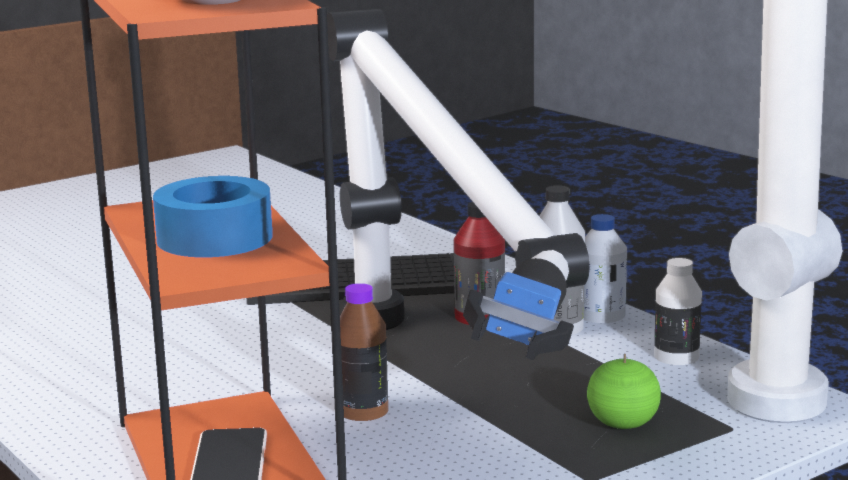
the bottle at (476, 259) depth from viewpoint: 1.90 metres
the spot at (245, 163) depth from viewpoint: 2.69 metres
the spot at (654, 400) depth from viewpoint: 1.61 metres
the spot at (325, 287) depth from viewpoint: 2.03 metres
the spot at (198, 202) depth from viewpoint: 1.50 metres
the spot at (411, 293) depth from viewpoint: 2.04 metres
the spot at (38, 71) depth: 2.54 metres
